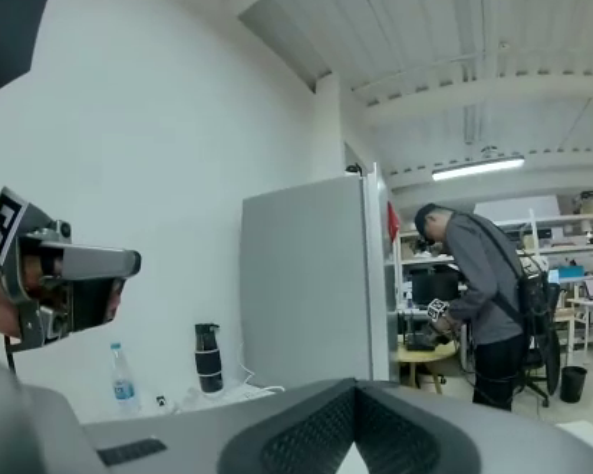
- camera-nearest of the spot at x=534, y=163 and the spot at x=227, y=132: spot at x=227, y=132
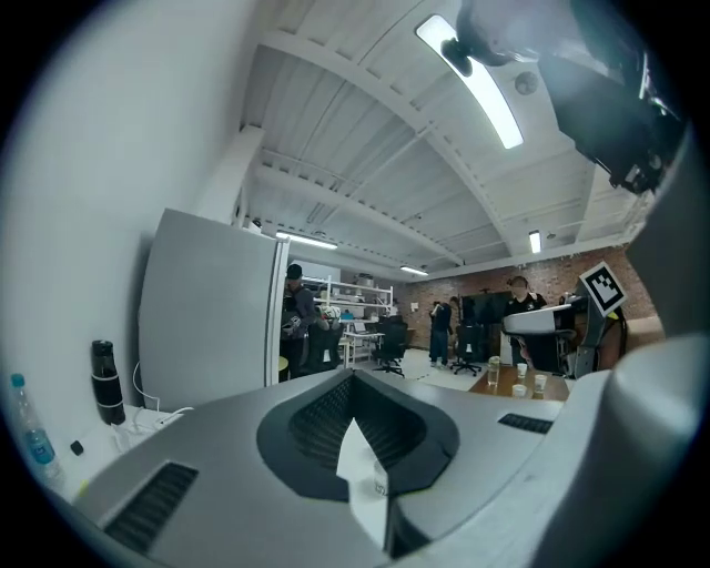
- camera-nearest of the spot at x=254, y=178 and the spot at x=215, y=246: spot at x=215, y=246
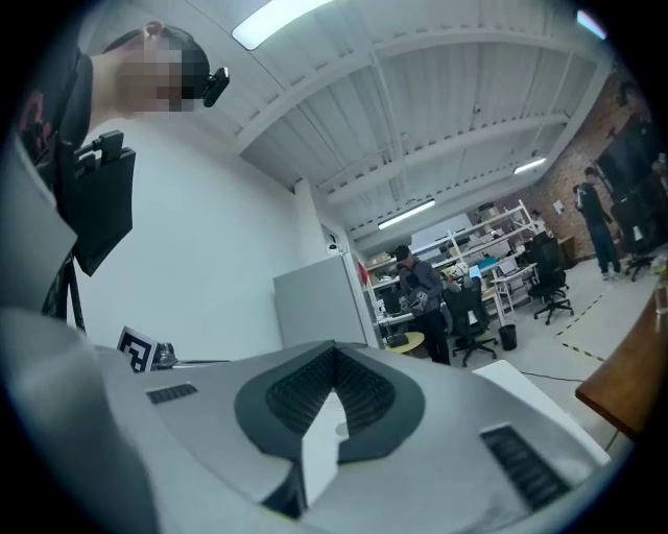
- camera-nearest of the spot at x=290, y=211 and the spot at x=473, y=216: spot at x=290, y=211
